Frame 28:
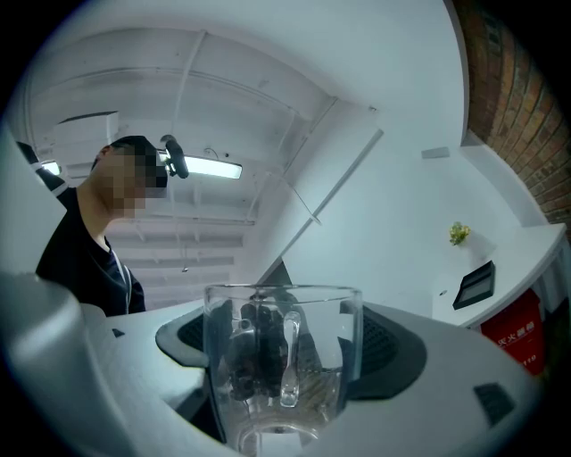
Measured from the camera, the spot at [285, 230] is 7.2 feet away.
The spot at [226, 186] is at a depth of 7.6 feet.
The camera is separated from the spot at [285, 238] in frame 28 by 7.2 feet.
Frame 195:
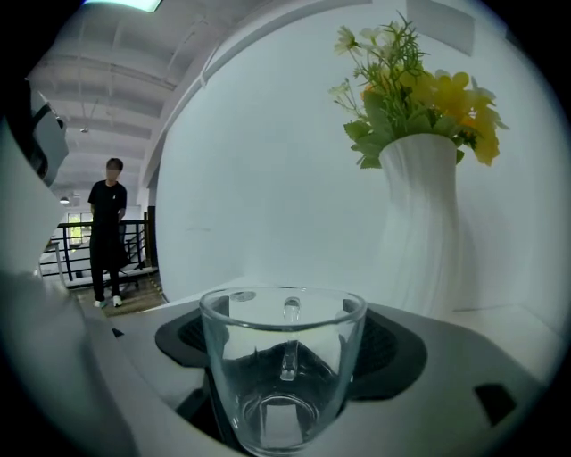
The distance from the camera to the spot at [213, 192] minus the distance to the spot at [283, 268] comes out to 0.5 feet.
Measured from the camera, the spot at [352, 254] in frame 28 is 4.3 feet away.
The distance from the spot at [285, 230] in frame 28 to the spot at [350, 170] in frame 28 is 4.3 feet.
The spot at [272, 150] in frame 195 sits 1.1 feet from the camera.
